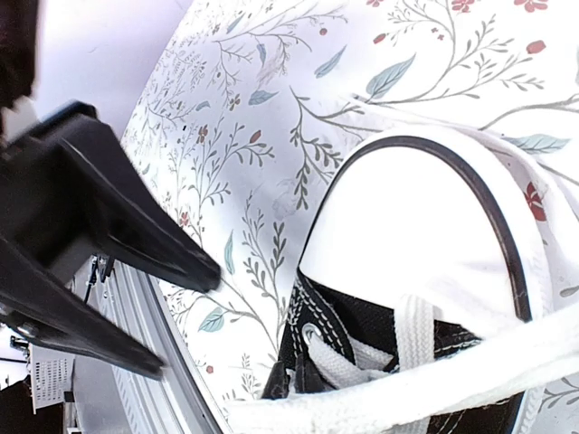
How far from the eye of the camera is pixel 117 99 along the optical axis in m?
0.540

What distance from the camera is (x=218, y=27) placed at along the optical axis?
315 millimetres

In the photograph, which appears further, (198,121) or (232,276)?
(198,121)

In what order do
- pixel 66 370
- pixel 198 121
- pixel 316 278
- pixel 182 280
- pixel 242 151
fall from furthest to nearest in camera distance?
pixel 66 370 > pixel 198 121 > pixel 242 151 > pixel 182 280 > pixel 316 278

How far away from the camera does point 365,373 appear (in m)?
0.075

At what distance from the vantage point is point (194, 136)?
26.9cm

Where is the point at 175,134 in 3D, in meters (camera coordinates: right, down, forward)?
(-0.124, -0.087, 0.308)

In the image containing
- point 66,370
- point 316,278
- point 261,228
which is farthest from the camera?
point 66,370

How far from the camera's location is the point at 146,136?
0.391 metres

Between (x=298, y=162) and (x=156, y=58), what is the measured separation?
1.831ft

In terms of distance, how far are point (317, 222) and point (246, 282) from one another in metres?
0.086

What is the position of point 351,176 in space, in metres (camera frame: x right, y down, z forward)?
(0.018, -0.012, 0.092)

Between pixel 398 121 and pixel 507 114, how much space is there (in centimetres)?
4.8

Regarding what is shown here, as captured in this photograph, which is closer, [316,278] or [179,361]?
[316,278]

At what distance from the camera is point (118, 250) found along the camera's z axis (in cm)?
12.6

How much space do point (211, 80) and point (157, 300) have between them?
21.4cm

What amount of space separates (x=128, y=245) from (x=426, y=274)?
11.9cm

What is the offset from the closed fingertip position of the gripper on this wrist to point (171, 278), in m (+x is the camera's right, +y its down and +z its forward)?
(-0.050, -0.026, 0.025)

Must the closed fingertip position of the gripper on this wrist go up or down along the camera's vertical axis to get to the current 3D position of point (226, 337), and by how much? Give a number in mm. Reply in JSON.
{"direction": "down", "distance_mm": 22}

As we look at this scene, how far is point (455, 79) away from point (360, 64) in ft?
0.184

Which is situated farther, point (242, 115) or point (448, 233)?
point (242, 115)

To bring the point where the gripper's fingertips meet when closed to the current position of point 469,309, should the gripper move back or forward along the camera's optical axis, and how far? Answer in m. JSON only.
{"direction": "back", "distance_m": 0.034}

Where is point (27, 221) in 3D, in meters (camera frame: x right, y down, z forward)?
(-0.097, 0.002, 0.085)

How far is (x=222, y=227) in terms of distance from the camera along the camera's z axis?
0.663 ft

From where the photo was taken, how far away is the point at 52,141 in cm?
9.0

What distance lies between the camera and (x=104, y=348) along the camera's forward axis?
7.1 centimetres

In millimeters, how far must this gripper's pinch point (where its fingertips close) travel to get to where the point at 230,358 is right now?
90
